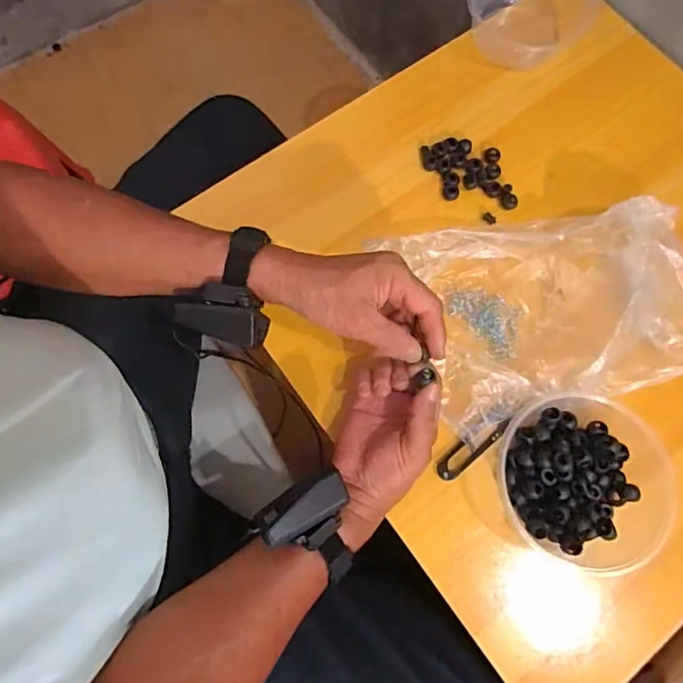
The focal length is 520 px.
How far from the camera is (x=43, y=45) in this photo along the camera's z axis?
1153mm

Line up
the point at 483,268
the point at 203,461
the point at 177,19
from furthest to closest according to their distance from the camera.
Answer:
1. the point at 177,19
2. the point at 203,461
3. the point at 483,268

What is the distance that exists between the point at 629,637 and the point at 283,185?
0.525m

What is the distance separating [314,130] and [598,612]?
544 millimetres

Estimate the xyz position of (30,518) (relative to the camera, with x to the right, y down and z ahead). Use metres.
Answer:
(-0.156, 0.088, 0.271)

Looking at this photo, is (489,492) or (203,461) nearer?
(489,492)

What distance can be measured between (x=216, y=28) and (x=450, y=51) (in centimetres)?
88.7

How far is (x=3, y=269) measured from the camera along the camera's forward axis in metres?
0.407

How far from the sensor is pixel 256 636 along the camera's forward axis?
1.213 ft

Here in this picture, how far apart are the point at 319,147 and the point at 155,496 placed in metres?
0.390

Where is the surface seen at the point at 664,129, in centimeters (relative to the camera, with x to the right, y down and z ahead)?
(37.9, -24.9, 59.0)

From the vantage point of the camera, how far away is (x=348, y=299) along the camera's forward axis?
391 mm

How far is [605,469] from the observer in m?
0.472

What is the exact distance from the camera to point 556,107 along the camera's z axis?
1.964 ft

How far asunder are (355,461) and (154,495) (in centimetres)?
16.2

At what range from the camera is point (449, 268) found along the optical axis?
53.5 centimetres

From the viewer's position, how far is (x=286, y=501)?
1.338 ft

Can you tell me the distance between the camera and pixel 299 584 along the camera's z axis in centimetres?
39.6

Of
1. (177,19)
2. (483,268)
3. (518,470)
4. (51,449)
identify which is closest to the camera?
(51,449)

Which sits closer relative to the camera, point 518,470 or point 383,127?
point 518,470

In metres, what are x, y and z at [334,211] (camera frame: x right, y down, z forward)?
(-0.006, -0.141, 0.552)

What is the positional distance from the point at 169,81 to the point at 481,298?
3.675ft

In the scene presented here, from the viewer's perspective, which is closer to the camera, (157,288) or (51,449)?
(51,449)
